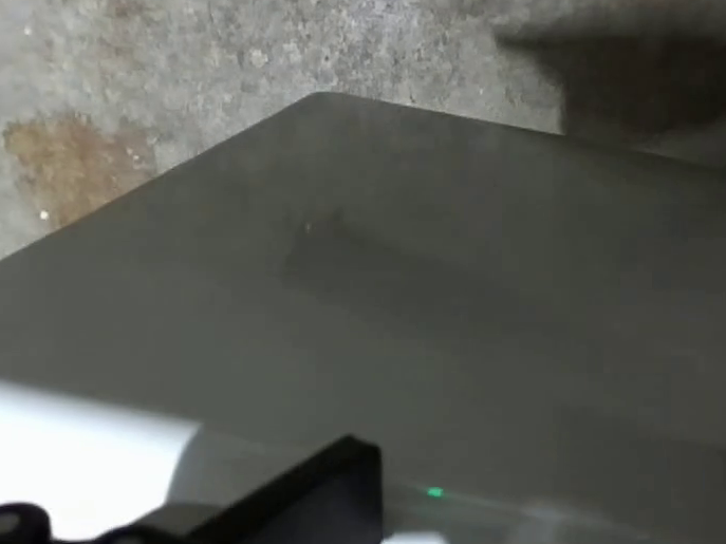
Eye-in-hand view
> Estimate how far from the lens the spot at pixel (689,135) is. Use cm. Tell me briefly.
Depth: 90.1 cm.
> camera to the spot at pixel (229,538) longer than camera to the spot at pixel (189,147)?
Nope
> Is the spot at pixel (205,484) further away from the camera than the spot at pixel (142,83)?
Nope
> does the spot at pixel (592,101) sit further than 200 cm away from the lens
Nope
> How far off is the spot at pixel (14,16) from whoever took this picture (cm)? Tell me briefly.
Roughly 98.8 cm from the viewpoint.
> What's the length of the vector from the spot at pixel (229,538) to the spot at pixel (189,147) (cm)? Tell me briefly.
Around 94.4 cm, point to point.
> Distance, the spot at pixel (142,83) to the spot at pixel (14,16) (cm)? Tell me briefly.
17.5 cm or so.
